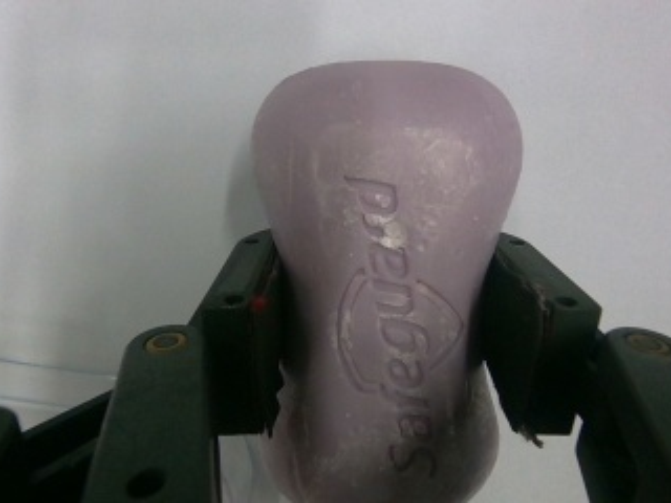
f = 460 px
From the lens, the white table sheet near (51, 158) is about 0.115 m away.
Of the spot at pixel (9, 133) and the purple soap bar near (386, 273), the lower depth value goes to the purple soap bar near (386, 273).
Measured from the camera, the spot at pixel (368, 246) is 0.074 m away.
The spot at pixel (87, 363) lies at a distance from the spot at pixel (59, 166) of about 0.051 m.
